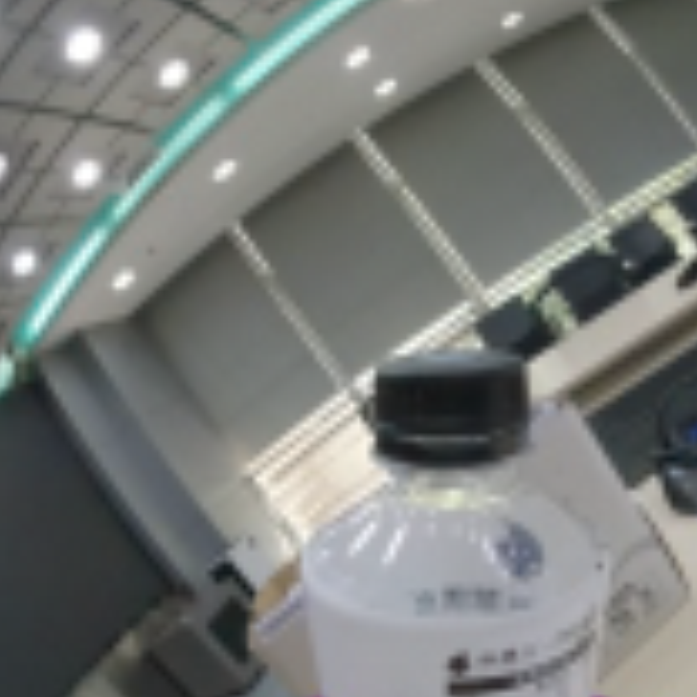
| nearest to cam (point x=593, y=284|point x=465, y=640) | point x=465, y=640 |
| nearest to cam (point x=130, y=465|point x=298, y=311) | point x=130, y=465 |
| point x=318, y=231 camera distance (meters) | 5.4 |
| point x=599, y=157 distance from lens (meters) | 5.0 |
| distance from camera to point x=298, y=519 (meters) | 5.5 |
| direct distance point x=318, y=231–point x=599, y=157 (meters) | 2.7 |
